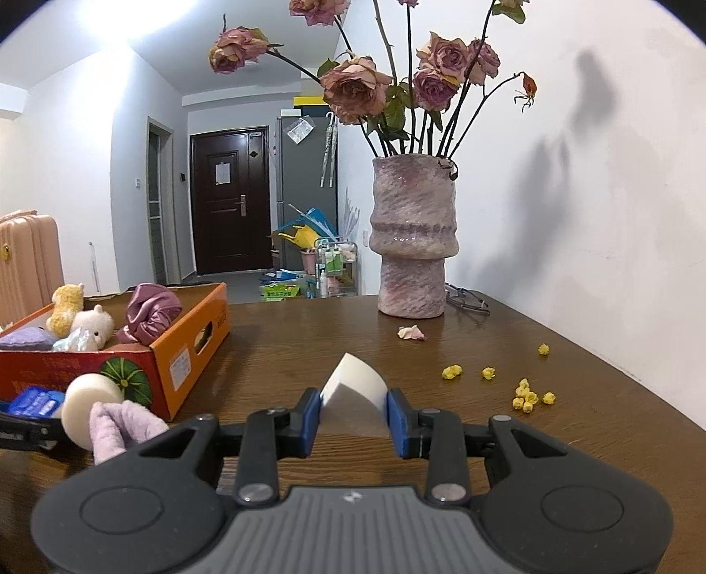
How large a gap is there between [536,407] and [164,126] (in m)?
4.27

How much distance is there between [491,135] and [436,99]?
11.43 inches

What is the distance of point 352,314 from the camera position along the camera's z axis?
51.2cm

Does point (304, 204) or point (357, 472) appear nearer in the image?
point (357, 472)

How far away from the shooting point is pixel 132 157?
2.31 m

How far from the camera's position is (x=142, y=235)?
2.72 metres

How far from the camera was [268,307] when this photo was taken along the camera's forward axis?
542mm

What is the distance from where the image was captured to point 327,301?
22.43 inches

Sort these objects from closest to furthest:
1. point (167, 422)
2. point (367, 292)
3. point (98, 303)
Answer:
1. point (167, 422)
2. point (98, 303)
3. point (367, 292)

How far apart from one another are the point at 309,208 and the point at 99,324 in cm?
264.7

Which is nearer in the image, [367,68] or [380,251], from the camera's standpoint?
[367,68]

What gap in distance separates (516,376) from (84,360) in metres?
0.42

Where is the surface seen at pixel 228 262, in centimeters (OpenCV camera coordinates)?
(-180.1, -80.4, 444.4)

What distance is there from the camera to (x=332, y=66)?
308 mm

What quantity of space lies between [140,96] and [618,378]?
3.81 meters

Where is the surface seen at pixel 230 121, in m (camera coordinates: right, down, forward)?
(-1.706, -2.725, 3.730)

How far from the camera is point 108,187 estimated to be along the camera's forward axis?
197.3cm

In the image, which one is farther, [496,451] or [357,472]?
[357,472]

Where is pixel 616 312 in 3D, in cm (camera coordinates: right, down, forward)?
(32.4, -0.8, 31.0)

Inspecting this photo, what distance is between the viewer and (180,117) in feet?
10.99

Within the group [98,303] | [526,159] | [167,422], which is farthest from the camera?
[526,159]

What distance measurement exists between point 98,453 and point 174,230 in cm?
411.2

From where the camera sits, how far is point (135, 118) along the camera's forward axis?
2.20 meters
